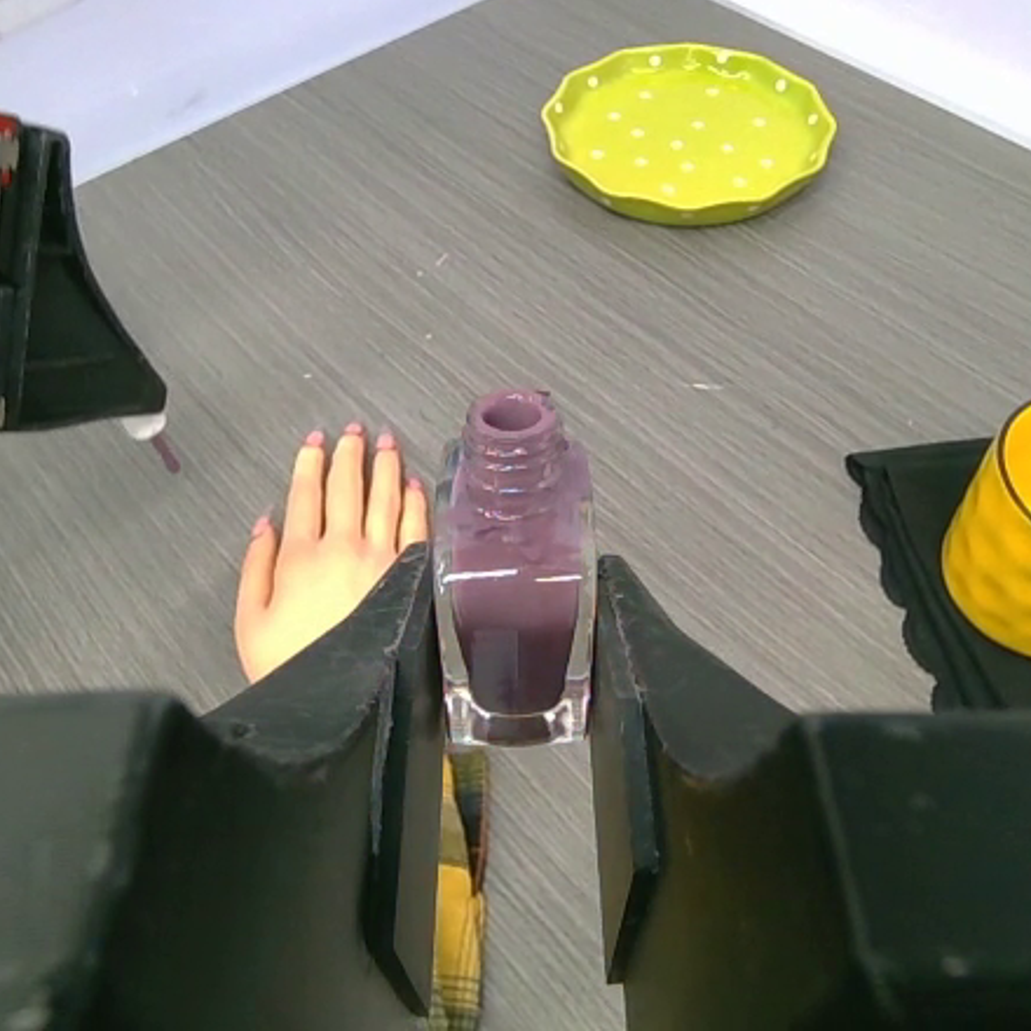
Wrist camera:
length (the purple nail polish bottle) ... 4.7 centimetres.
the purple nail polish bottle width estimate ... 2.0 centimetres.
